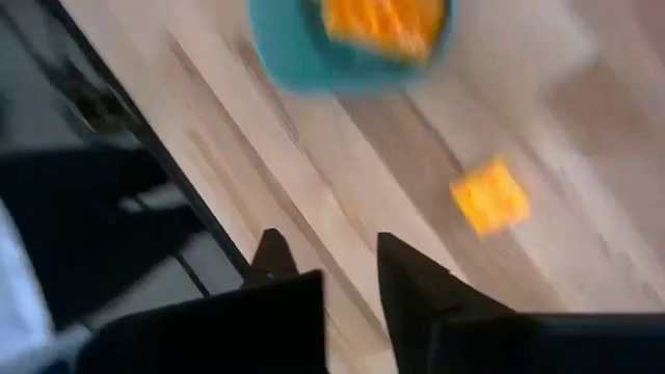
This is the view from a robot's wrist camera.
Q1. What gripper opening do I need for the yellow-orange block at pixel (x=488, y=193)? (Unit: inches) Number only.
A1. 1.3

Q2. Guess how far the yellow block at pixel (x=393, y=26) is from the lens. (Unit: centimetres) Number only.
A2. 17.9

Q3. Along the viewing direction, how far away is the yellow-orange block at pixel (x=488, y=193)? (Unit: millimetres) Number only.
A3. 193

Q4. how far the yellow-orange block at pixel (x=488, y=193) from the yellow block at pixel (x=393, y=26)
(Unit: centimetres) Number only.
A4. 10.7

